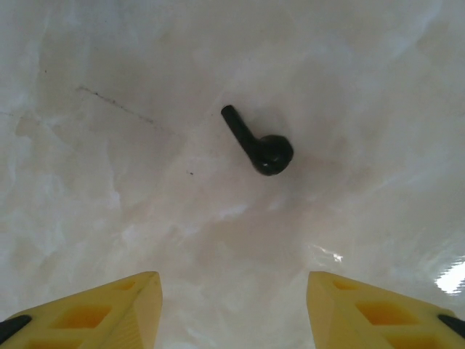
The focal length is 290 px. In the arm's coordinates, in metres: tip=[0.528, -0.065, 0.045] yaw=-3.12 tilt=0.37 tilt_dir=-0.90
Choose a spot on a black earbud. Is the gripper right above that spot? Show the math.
Black earbud: pixel (261, 145)
Where the gripper would land: (250, 247)
Offset right in the picture ≈ 0.006 m
Offset up in the picture ≈ 0.044 m
Picture right, in the arm's axes = (cos(yaw), sin(yaw)) = (cos(-3.12), sin(-3.12)) = (-1.000, -0.022)
Picture up, in the arm's axes = (-sin(yaw), cos(yaw)) = (0.022, -1.000)
Move = offset right × picture right + offset up × picture up = 0.006 × (-1.000, -0.022) + 0.044 × (0.022, -1.000) = (-0.005, -0.044) m
Goal = tip + move = (0.528, -0.065) + (-0.005, -0.044) = (0.523, -0.109) m
Length of the move = √((-0.005)² + (-0.044)²) = 0.044 m
Lined up (within 0.02 m)? 0.044 ≥ 0.02, so no
